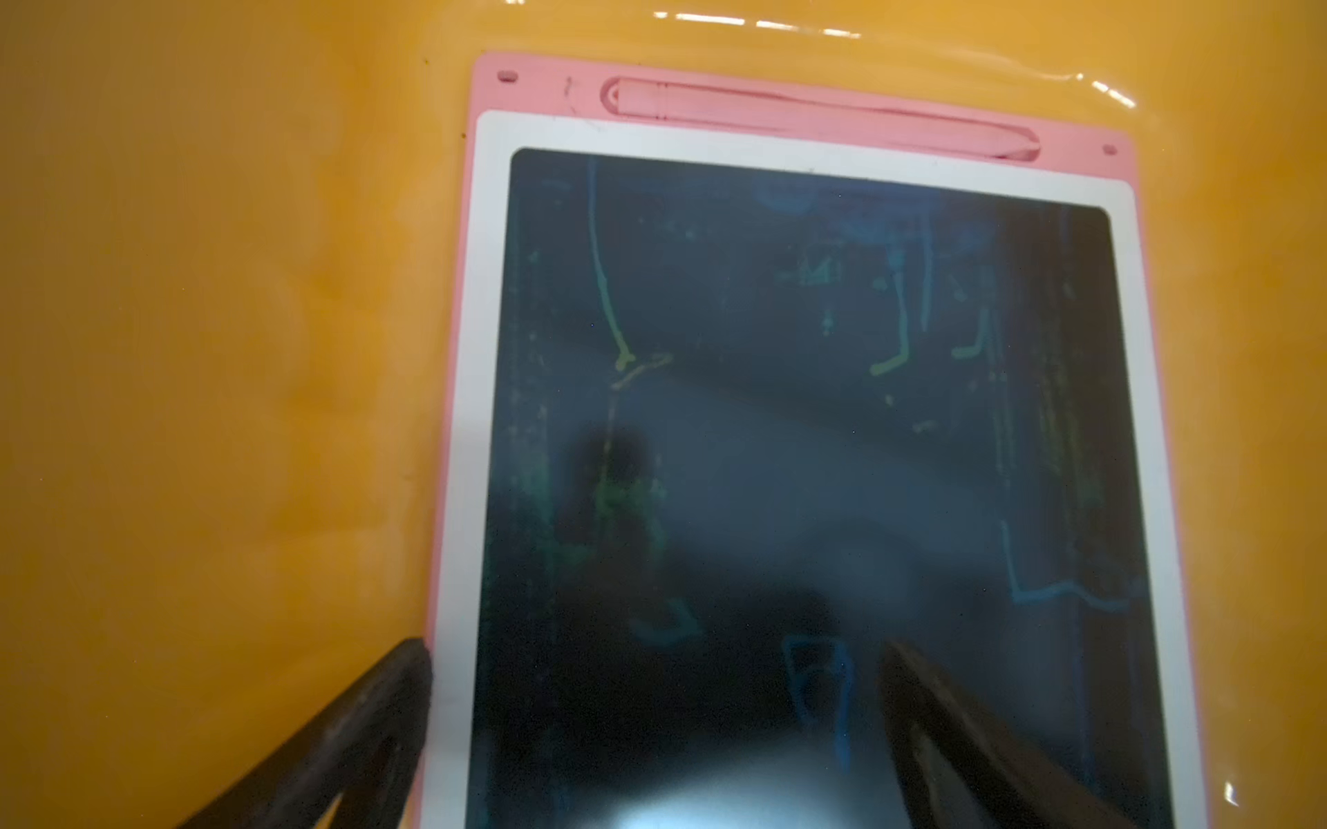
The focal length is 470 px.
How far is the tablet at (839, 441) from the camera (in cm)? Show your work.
Real size ≈ 18.6 cm
Edges: (444, 441), (1163, 441)
Size in the image = 1163 - 444 = 719 px
Distance = focal length × real size / size in the image = 470 × 18.6 / 719 = 12.2 cm
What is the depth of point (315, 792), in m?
0.065
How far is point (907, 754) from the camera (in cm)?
8.6
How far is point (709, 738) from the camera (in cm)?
10.4
